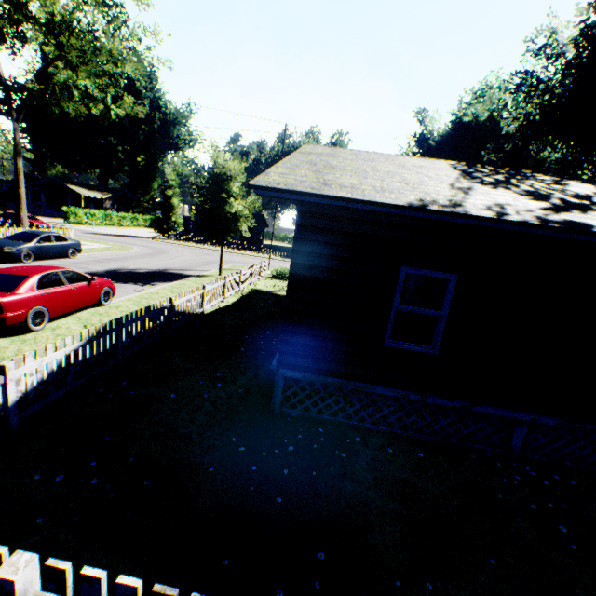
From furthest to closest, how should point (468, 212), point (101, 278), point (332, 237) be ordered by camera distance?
point (101, 278) → point (332, 237) → point (468, 212)

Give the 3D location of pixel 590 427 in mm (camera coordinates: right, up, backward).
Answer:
(5628, -2496, -5727)

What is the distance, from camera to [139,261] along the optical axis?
2214 cm

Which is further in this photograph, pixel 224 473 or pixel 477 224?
pixel 224 473

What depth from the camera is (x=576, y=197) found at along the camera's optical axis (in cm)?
614

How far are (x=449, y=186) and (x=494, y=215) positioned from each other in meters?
1.93

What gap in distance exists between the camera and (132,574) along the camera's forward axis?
3.30 m

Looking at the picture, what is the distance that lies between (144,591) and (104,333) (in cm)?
499

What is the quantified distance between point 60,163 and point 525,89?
69053 mm

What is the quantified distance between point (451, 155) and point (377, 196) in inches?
2702

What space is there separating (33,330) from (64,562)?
8640 mm

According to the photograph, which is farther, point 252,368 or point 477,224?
point 252,368

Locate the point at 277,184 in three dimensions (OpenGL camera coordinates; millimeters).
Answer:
(-296, 1672, -4402)

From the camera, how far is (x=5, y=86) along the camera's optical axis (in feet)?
69.8

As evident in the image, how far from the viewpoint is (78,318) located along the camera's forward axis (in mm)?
9734

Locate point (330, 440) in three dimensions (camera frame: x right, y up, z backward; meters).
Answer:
(0.64, -2.82, -5.91)

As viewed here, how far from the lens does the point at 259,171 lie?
6412 centimetres

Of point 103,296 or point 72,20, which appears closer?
point 103,296

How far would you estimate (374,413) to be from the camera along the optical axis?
6371mm

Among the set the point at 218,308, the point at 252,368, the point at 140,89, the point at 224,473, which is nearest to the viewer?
the point at 224,473

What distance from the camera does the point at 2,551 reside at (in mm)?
1950

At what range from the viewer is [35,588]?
1986mm

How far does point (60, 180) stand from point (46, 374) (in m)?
60.4
